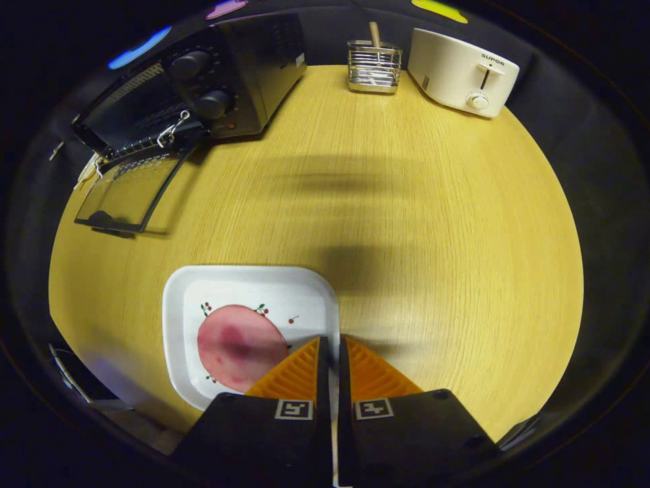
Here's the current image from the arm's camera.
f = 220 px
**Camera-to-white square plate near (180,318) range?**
Roughly 17.1 cm from the viewpoint.

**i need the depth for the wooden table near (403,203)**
I'd say 20.4 cm.

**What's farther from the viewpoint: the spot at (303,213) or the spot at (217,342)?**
The spot at (303,213), by depth.

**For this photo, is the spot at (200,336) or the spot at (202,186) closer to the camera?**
Pretty sure it's the spot at (200,336).

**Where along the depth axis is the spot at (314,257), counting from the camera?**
Roughly 19.8 cm.

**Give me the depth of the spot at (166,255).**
I'd say 22.1 cm.

